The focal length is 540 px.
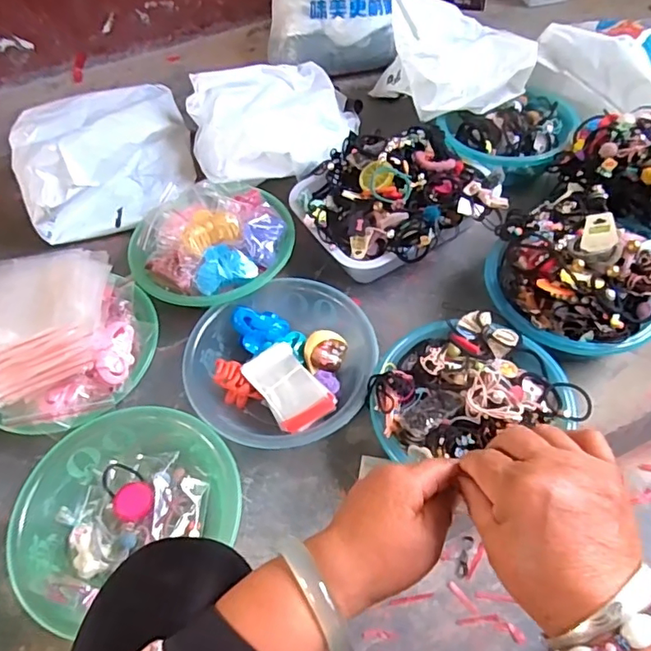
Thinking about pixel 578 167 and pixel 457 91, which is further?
pixel 457 91

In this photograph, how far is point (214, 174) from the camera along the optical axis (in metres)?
0.903

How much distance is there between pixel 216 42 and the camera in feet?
4.206

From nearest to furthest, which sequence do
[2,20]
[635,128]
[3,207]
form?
1. [635,128]
2. [3,207]
3. [2,20]

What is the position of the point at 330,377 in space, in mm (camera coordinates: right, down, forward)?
(7, 67, 696)

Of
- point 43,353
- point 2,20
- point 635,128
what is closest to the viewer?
point 43,353

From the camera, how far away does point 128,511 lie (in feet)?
2.049

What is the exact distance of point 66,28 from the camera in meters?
1.155

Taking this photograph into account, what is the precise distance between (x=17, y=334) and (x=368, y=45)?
0.875m

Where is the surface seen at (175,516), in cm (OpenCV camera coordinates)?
(-17.1, 21.7, 61.3)

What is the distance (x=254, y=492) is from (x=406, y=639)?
0.972ft

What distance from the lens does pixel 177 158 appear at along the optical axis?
973 millimetres

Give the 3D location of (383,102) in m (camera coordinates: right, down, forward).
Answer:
(0.120, -0.464, 1.120)

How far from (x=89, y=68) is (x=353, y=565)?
1.300 metres

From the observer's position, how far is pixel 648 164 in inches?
29.32

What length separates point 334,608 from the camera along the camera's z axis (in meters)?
0.299

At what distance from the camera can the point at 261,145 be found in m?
0.853

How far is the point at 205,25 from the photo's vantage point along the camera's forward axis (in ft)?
4.217

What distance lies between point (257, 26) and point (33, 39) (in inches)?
19.61

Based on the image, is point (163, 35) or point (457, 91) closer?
point (457, 91)

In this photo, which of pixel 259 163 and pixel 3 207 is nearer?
pixel 259 163

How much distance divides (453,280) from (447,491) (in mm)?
521

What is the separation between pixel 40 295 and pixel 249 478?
34.8 cm
